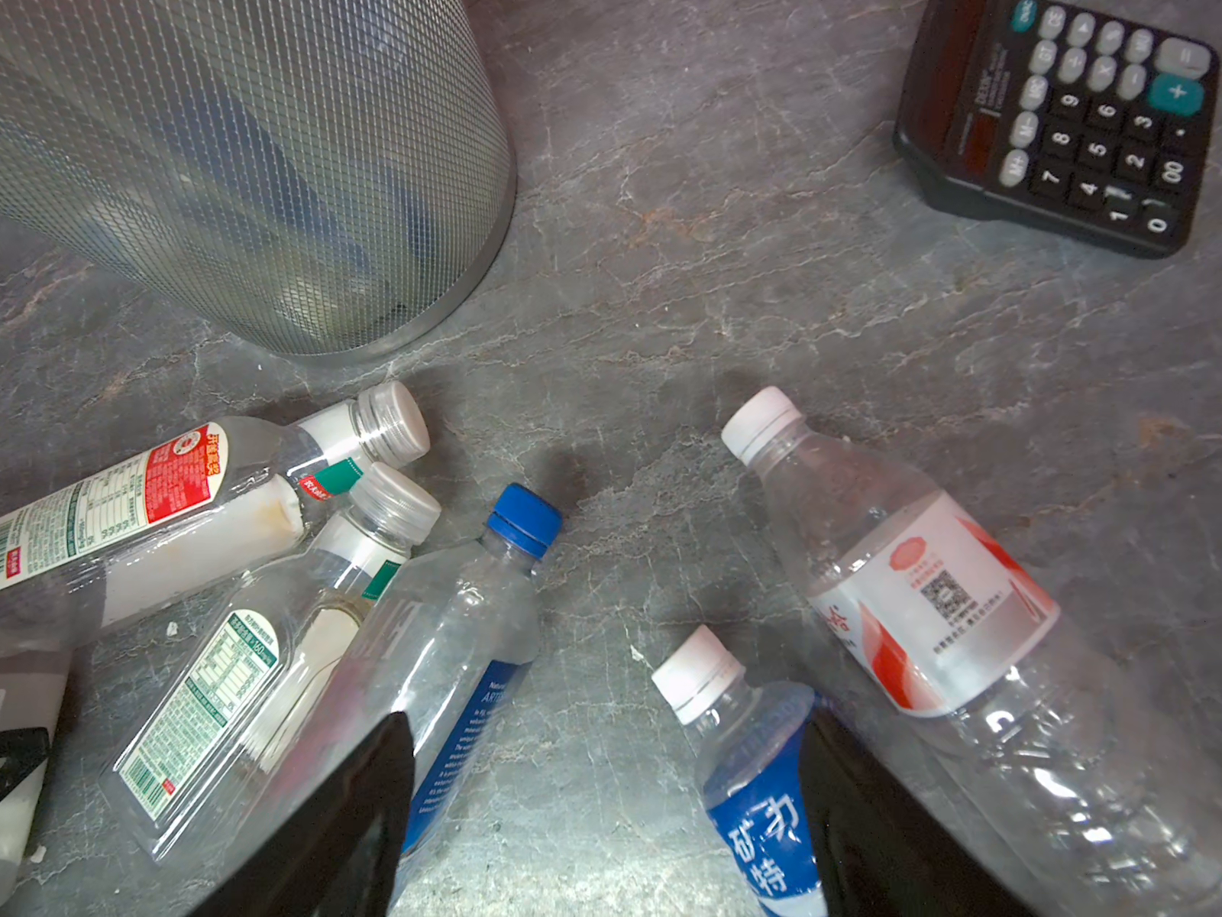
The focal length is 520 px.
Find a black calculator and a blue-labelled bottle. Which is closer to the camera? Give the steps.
Black calculator: at (1055, 119), depth ≈ 25.2 cm
Blue-labelled bottle: at (444, 647), depth ≈ 19.4 cm
Compare the depths: 19.4 < 25.2
Closer: blue-labelled bottle
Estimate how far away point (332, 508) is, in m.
0.270
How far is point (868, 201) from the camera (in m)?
0.282
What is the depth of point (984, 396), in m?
0.246
